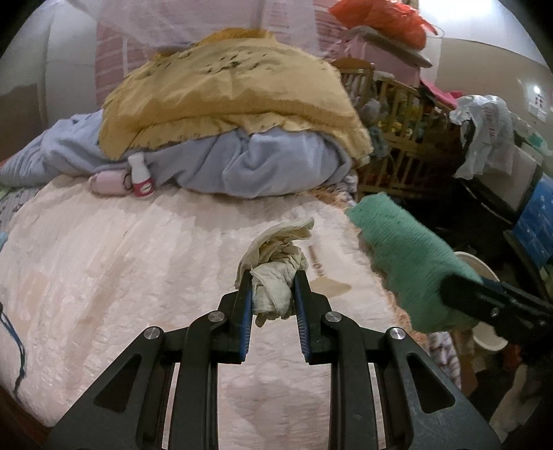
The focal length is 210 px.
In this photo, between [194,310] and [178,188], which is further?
[178,188]

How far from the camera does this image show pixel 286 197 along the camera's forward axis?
0.440 m

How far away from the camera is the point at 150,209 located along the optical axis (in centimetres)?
37.9

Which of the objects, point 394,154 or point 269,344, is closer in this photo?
point 269,344

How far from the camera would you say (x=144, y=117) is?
0.367 metres

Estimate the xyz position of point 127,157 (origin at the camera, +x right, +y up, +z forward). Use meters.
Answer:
(-0.354, 0.167, 0.408)

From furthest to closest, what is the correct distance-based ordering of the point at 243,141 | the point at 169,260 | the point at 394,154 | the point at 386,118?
1. the point at 394,154
2. the point at 386,118
3. the point at 243,141
4. the point at 169,260

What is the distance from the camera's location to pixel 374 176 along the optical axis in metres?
1.033

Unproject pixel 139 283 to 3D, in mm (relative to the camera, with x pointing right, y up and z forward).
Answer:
(-201, -86, 268)

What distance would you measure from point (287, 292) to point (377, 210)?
0.282 ft

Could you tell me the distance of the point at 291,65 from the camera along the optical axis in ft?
1.271

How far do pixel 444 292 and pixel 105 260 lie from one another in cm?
44.3

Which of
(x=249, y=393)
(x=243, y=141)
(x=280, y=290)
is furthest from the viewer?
(x=243, y=141)

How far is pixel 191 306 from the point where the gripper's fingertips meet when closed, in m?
0.181

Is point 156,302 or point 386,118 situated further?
point 386,118

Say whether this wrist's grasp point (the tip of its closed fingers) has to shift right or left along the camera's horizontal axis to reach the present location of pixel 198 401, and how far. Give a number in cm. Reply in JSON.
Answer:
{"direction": "left", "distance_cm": 2.0}

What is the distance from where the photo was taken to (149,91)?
35.7 cm

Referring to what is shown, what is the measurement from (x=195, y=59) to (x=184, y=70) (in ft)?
0.161

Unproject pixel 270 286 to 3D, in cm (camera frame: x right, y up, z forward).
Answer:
(-0.1, -3.0, 10.5)

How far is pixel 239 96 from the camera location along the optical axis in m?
0.356

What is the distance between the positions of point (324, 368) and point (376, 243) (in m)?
0.152

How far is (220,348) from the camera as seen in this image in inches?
2.63

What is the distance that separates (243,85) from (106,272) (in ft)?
1.347

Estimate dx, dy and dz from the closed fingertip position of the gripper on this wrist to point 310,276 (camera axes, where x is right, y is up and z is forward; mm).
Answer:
(54, -38, 170)

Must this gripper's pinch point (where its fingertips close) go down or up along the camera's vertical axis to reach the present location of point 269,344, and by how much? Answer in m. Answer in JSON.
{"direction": "down", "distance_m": 0.099}

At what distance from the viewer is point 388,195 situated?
3.590 ft

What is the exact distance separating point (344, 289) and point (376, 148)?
0.844 metres
